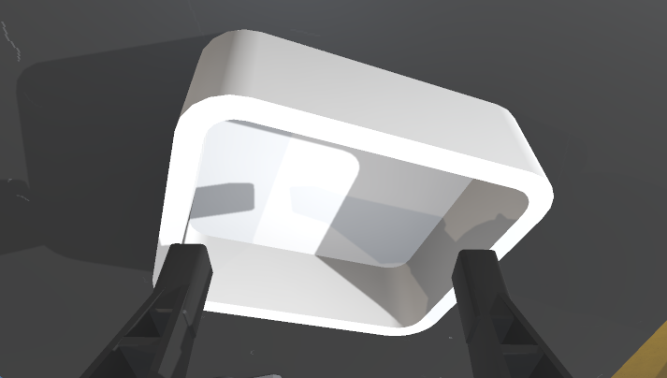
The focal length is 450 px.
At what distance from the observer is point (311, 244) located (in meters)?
0.173

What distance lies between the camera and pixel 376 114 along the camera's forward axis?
0.348 feet

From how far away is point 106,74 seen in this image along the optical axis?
0.121 m

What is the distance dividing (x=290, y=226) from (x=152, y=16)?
8.4 centimetres

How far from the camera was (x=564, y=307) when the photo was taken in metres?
0.221

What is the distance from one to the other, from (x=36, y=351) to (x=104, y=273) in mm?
87

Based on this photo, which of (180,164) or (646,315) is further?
(646,315)

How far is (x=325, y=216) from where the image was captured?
0.161 meters

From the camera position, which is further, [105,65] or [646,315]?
[646,315]

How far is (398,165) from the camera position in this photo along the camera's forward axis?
0.145 m

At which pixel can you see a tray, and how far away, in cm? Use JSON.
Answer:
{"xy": [334, 200], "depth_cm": 15.6}

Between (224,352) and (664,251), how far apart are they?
212mm

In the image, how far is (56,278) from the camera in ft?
0.613

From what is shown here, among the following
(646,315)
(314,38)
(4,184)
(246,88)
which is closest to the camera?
(246,88)

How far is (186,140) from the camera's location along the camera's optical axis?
0.101 meters

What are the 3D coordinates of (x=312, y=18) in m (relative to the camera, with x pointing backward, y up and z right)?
(-0.112, 0.043, -0.005)

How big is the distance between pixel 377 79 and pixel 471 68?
2.8 cm

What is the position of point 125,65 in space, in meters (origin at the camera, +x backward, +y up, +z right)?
(-0.119, 0.033, -0.055)
